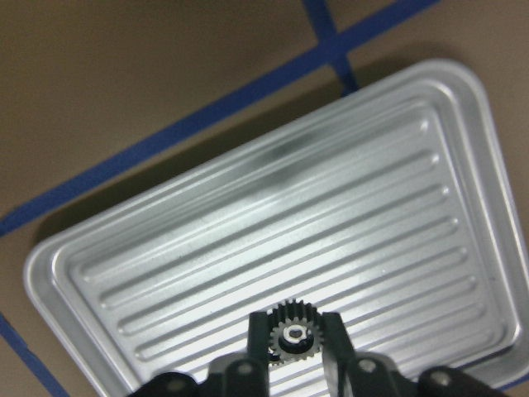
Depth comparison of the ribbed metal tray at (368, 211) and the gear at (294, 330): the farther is the ribbed metal tray.
